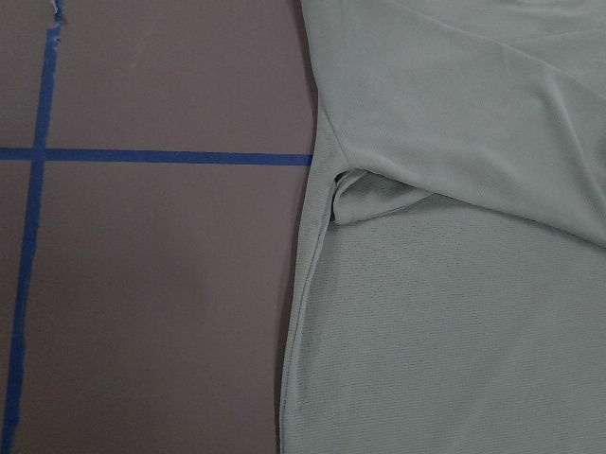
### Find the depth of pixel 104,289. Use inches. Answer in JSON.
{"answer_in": 12.5}

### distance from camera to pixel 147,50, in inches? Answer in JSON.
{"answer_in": 14.4}

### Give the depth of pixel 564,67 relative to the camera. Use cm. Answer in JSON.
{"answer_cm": 41.9}

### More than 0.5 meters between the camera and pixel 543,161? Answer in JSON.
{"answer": false}

